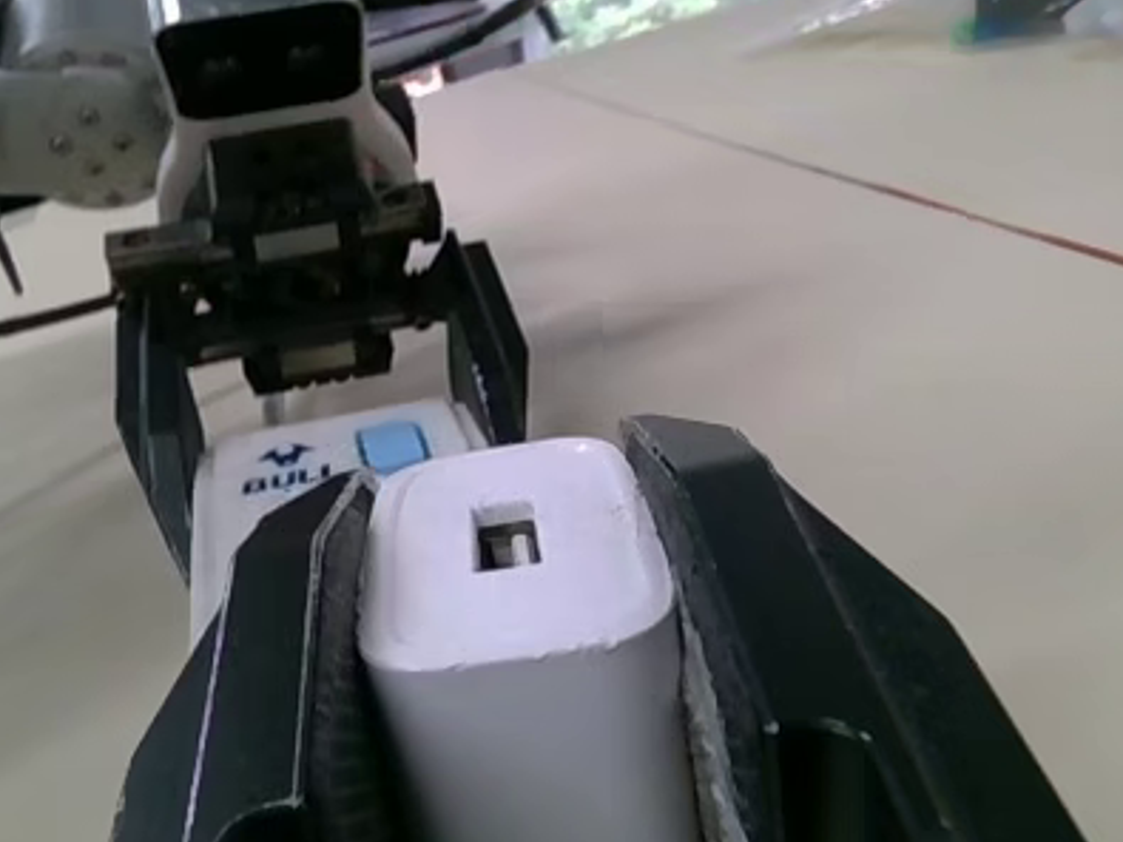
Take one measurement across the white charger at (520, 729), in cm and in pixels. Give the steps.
Physical size ≈ 1.9 cm
Endpoints: (399, 750), (679, 703)
Size in the image = sqrt((679 - 399)^2 + (750 - 703)^2) = 284 px
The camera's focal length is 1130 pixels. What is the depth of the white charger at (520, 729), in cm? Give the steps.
Distance = focal length * physical size / size in the image = 1130 * 1.9 / 284 = 7.6 cm
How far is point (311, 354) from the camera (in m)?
0.26
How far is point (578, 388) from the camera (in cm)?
29.9
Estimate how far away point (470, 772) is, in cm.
7.5
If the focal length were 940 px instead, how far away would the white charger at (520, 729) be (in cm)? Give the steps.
Distance = focal length * physical size / size in the image = 940 * 1.9 / 284 = 6.3 cm
